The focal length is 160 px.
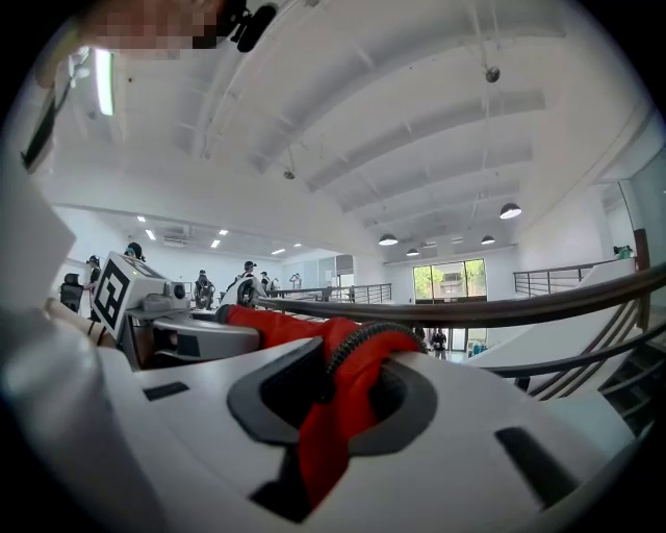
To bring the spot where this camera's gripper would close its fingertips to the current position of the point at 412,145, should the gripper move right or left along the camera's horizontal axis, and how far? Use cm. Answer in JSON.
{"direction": "right", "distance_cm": 159.7}

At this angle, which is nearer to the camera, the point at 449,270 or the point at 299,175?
the point at 299,175

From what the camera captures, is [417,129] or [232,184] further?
[232,184]

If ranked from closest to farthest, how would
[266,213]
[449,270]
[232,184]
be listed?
[232,184]
[266,213]
[449,270]

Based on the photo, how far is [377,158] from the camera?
2952 mm

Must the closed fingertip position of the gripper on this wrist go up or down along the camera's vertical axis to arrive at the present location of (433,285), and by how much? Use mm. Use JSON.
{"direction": "down", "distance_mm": 1005}

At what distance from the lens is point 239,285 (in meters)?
0.867

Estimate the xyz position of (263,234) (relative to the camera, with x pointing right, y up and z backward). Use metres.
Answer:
(-1.599, 0.606, -3.299)

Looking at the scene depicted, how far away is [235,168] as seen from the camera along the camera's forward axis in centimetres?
267.7

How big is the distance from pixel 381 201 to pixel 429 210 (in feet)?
5.502

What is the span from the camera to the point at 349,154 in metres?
3.050

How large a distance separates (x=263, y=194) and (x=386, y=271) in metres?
5.788

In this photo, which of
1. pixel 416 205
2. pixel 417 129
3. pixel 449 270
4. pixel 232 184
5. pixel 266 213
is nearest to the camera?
pixel 417 129

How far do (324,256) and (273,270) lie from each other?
2137 millimetres

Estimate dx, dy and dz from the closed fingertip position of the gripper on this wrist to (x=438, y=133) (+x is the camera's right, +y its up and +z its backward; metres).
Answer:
(1.943, 2.458, -2.020)

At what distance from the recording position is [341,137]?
2574 mm

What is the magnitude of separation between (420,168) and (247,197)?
162.23 inches

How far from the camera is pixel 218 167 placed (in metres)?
2.390

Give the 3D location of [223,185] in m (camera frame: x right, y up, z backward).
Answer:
(-2.219, 1.506, -2.537)

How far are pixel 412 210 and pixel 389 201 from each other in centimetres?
93.4

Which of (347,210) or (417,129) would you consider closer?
(417,129)

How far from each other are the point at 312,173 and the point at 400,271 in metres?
5.281

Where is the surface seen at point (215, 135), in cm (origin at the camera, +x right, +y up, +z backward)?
(-193.4, 204.2, -174.9)

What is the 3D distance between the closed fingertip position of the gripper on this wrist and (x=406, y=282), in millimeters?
7177

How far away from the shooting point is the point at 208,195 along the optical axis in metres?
2.351

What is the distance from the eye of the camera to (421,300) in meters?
6.461

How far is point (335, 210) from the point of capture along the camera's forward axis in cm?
498.4
